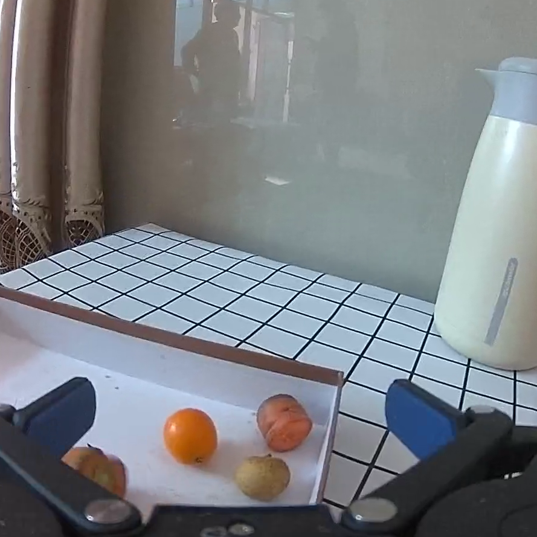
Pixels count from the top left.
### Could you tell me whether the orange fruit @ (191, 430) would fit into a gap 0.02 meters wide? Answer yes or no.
no

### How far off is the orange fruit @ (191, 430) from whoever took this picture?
Somewhere near 0.241 meters.

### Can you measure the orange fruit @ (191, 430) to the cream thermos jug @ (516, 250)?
Looks like 0.288 meters.

